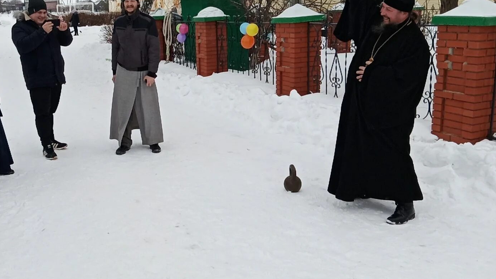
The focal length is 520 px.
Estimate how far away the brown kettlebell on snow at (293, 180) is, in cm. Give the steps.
Edge pixels: (292, 164), (292, 192)
True size ≈ 22.9 cm
Apparent size = 192 − 164 = 28 px
Distance = focal length × true size ÷ apparent size = 520 × 22.9 ÷ 28 = 425.3 cm
